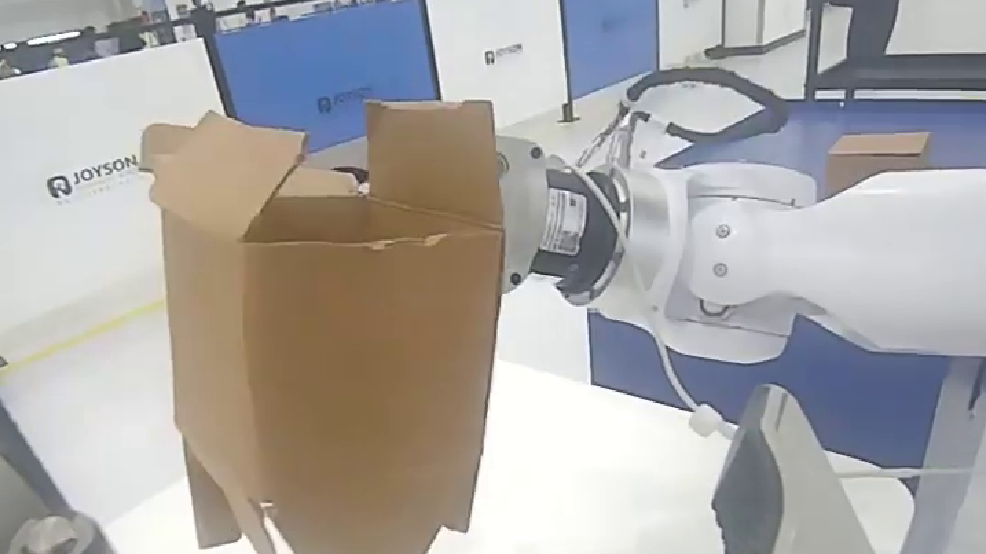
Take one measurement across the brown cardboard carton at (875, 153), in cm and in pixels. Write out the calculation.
True size ≈ 10.3 cm
Endpoints: (826, 169), (928, 138)
Size in the image = sqrt((928 - 826)^2 + (169 - 138)^2) = 107 px
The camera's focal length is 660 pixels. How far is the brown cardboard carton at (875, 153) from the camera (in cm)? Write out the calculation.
Depth = focal length * true size / size in the image = 660 * 10.3 / 107 = 63.5 cm
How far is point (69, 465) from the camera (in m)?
2.10
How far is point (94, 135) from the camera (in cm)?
285.8
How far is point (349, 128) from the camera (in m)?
3.69
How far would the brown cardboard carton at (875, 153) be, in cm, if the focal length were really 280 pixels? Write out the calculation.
Depth = focal length * true size / size in the image = 280 * 10.3 / 107 = 27.0 cm
